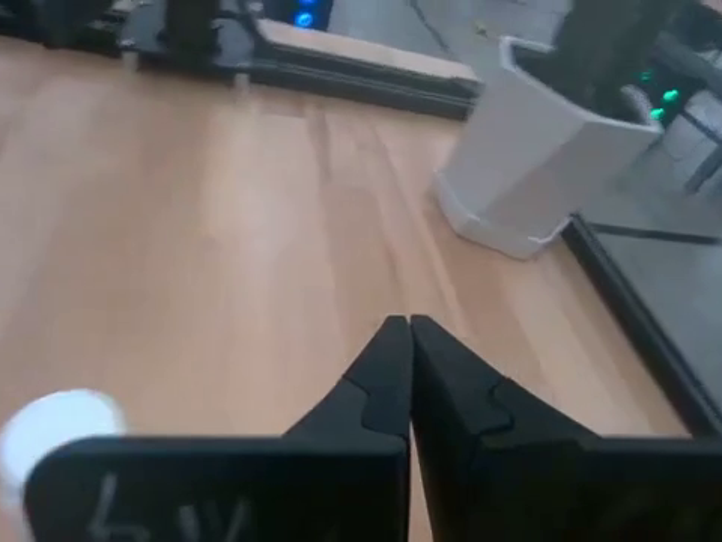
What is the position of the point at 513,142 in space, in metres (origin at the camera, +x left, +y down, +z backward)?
(-0.116, -0.098, -0.371)

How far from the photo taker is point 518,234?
418 mm

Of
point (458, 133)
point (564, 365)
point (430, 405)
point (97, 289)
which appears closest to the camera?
point (430, 405)

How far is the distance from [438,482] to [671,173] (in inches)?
145.87

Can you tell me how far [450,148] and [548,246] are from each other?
161 mm

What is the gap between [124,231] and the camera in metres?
0.327

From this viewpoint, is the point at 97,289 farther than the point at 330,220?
No

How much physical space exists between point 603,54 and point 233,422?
33.9cm

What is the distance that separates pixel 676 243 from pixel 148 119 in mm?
2747

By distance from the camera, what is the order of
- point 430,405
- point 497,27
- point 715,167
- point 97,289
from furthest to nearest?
point 497,27 > point 715,167 > point 97,289 > point 430,405

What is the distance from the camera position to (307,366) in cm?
29.4

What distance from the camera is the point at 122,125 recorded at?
40.7cm

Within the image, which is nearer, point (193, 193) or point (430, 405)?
point (430, 405)

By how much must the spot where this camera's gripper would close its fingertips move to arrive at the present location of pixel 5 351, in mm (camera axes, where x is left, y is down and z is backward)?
(192, 23, -138)

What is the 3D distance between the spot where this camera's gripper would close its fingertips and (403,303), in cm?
24.7

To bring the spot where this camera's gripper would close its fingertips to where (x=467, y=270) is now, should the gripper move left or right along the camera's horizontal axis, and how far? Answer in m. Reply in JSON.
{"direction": "right", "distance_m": 0.077}

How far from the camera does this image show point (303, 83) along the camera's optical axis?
53.8 centimetres

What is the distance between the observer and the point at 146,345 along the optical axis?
273 millimetres

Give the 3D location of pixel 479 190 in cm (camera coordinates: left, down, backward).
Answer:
(-9.9, -6.7, -40.9)

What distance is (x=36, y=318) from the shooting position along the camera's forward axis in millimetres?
265

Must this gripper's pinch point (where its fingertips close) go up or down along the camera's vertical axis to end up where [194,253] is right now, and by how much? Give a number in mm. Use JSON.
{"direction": "up", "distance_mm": 30}

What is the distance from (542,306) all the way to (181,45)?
0.421 metres

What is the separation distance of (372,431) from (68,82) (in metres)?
0.491

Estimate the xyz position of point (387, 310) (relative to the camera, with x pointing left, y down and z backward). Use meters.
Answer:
(-0.019, 0.028, -0.345)

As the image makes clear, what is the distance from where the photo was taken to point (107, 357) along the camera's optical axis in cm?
26.1

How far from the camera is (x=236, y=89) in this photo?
50.5cm

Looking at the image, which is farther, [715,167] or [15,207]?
[715,167]
